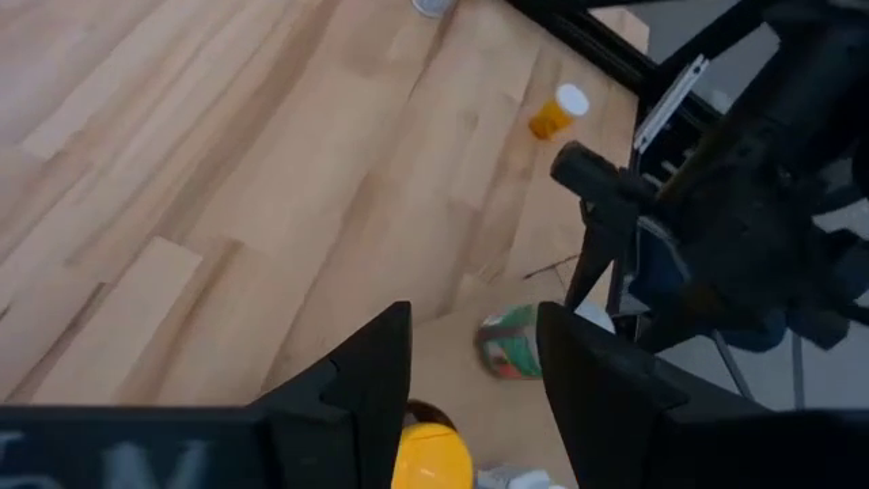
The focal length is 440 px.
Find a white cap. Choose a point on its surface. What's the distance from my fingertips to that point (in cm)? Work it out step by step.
Where the fingertips would meet: at (478, 325), depth ≈ 11.0 cm
White cap: at (572, 99), depth ≈ 54.6 cm
Forward = object depth - fingertip depth = 54.6 - 11.0 = 43.6 cm
Right of the fingertips ≈ 15.8 cm
Down from the fingertips ≈ -20.4 cm
Distance = √(forward² + right² + down²) = √(43.6² + 15.8² + (-20.4)²) = 50.7 cm
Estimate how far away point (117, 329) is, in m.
0.336
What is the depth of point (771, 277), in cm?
22.5
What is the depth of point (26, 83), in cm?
36.1
